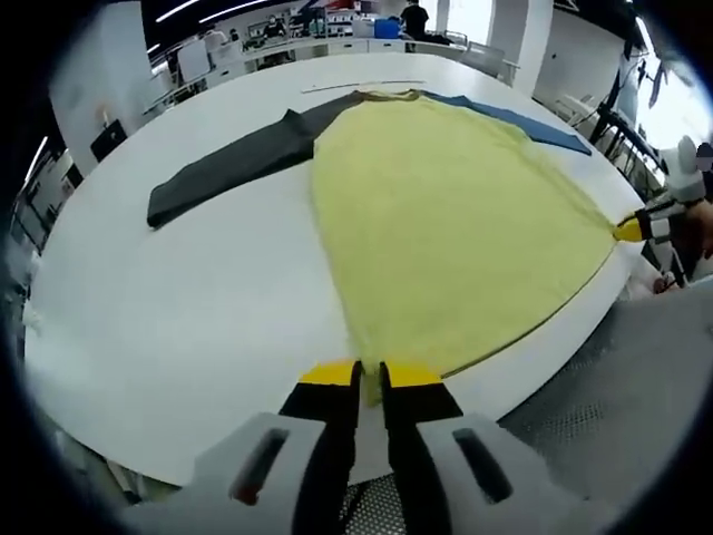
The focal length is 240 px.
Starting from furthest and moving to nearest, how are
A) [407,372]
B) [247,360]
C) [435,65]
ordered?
[435,65], [247,360], [407,372]

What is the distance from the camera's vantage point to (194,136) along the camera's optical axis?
1.078 feet

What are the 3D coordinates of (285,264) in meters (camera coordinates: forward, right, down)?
(0.168, -0.060, 0.002)

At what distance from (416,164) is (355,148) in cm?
7.0

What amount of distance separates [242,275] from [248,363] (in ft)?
0.22

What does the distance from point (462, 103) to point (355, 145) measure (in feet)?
0.91

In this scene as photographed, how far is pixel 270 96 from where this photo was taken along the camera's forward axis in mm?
402

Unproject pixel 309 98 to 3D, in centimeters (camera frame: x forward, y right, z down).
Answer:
(36.5, -11.1, -31.6)

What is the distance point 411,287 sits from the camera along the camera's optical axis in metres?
0.15

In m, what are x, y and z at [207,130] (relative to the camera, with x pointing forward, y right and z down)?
(0.331, -0.315, -0.260)

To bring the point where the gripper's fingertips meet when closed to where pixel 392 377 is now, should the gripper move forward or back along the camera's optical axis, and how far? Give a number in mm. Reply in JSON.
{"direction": "back", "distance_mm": 29}

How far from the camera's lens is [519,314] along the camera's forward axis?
0.14 meters

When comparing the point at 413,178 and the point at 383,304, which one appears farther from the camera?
the point at 413,178

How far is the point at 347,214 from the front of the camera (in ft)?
0.63

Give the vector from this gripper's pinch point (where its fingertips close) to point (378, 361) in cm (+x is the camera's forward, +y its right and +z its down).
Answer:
(0.6, 0.9, 0.8)

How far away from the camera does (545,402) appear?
0.350ft

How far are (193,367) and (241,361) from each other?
4.5 cm

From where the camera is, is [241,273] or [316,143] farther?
[316,143]

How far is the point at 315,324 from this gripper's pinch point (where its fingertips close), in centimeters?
3.8

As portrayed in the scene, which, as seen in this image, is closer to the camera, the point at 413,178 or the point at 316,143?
the point at 413,178

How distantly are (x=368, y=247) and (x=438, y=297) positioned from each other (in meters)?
0.06

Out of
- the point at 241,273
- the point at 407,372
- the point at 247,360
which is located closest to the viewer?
the point at 407,372

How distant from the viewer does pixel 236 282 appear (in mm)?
160

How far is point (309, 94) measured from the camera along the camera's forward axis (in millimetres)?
382

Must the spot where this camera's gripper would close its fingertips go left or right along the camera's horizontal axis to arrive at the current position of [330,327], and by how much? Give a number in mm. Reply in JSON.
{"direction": "left", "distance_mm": 21}

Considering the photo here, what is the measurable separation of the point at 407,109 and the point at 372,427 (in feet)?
1.28

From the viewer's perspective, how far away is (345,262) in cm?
16.8
